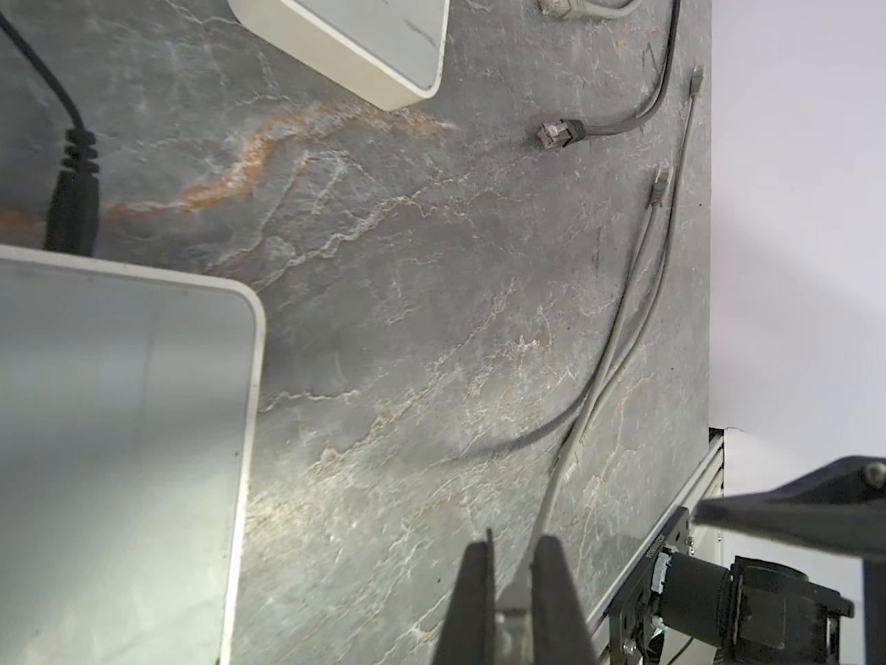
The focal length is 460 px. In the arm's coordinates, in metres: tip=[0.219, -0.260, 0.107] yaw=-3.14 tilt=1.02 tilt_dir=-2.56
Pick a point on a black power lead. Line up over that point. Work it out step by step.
Black power lead: pixel (76, 199)
Going straight down, the gripper lands at: (260, 479)
Error right in the image ~ -0.049 m
Error up in the image ~ 0.072 m
Image right, in the arm's axes = (cos(yaw), sin(yaw)) = (cos(-3.14), sin(-3.14)) = (-1.000, -0.002)
Image up, in the arm's axes = (-sin(yaw), cos(yaw)) = (0.002, -1.000)
Move = error right * image right + error up * image up = -0.049 * (-1.000, -0.002) + 0.072 * (0.002, -1.000) = (0.049, -0.072) m
Goal = tip + move = (0.219, -0.260) + (0.049, -0.072) = (0.268, -0.332) m
Length of the move = sqrt(0.049**2 + (-0.072)**2) = 0.087 m
Lined up already (within 0.02 m)? 0.087 >= 0.02, so no
